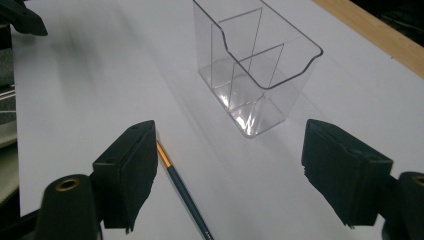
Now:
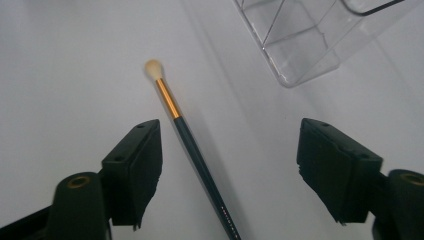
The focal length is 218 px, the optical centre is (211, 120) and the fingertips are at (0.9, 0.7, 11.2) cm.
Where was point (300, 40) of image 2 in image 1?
[254, 105]
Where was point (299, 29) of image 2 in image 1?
[253, 98]
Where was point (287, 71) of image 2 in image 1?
[247, 127]
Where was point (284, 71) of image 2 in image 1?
[245, 127]
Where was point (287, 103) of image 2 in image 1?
[251, 149]
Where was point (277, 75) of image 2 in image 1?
[241, 130]
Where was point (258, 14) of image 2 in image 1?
[223, 91]
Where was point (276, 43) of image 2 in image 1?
[237, 109]
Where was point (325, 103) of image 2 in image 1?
[280, 147]
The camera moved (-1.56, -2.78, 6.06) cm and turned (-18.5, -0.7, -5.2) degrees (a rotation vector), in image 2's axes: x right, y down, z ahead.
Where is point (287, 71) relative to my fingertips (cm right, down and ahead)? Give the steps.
Same point in image 1: (247, 127)
Lens distortion: small
Corrected for the turn = (247, 127) rotated by (18.5, 0.7, 5.2) degrees = (254, 58)
Disparity in x = 254 - 287 = -33 px
Pixels from centre = 254 - 211 = 43 px
Depth = (focal length · move right - pixels from centre · move ahead) / disparity = (218 · (-1.56) - 43 · 6.06) / (-33) = (-340.08 - 260.58) / (-33) = -600.66 / (-33) = 18.2 cm
Right of the camera = (x - centre x) · depth / focal length = (287 - 211) · 18.2 / 218 = 6.3 cm
Down from the camera = (y - centre y) · depth / focal length = (71 - 120) · 18.2 / 218 = -4.1 cm
From the fingertips = (right, down, depth) - fingertips = (6.3, -4.1, 18.2) - (0.9, 0.7, 11.2) = (5.4, -4.8, 7.0) cm
Is that point where the fingertips would close? no
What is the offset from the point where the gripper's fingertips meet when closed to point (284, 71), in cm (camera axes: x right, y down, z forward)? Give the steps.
Same point in image 1: (245, 127)
Lens distortion: small
Corrected for the turn = (245, 127) rotated by (18.5, 0.7, 5.2) degrees = (252, 58)
Disparity in x = 252 - 284 = -32 px
Pixels from centre = 252 - 211 = 41 px
Depth = (focal length · move right - pixels from centre · move ahead) / disparity = (218 · (-1.56) - 41 · 6.06) / (-32) = (-340.08 - 248.46) / (-32) = -588.54 / (-32) = 18.4 cm
Right of the camera = (x - centre x) · depth / focal length = (284 - 211) · 18.4 / 218 = 6.2 cm
Down from the camera = (y - centre y) · depth / focal length = (71 - 120) · 18.4 / 218 = -4.1 cm
From the fingertips = (right, down, depth) - fingertips = (6.2, -4.1, 18.4) - (0.9, 0.7, 11.2) = (5.3, -4.8, 7.2) cm
Is that point where the fingertips would close? no
